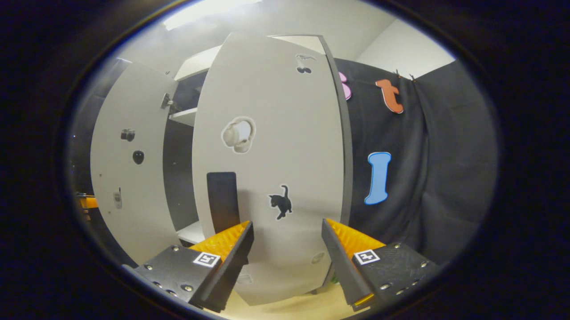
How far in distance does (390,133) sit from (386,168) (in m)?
0.22

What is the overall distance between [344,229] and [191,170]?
0.54 meters

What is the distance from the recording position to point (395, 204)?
61.7 cm

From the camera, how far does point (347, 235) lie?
10.6 cm

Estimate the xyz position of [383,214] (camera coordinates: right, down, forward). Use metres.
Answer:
(0.555, 0.333, 0.627)

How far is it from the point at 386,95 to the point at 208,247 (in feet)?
3.34

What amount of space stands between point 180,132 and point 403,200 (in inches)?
45.20

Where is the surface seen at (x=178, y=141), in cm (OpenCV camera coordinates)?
(-36.1, -8.4, 37.9)

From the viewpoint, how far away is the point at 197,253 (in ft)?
0.21

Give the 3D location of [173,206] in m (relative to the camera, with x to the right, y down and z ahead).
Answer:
(-0.355, 0.156, 0.329)

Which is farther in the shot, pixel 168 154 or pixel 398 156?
pixel 398 156

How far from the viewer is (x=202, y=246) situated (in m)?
0.08

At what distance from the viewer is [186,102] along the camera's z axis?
1.270 feet

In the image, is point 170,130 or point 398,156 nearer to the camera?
point 170,130

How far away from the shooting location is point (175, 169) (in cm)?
36.2

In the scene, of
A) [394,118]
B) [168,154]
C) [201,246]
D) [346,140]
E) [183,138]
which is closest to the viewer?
[201,246]

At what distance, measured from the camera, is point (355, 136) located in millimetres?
625

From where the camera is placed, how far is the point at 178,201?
35.9cm

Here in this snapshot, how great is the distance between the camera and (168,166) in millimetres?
329

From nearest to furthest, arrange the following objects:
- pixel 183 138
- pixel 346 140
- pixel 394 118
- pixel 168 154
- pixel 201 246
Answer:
1. pixel 201 246
2. pixel 346 140
3. pixel 168 154
4. pixel 183 138
5. pixel 394 118

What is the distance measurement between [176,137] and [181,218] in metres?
0.31

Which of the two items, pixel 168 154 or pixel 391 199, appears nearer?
pixel 168 154

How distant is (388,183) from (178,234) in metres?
0.97
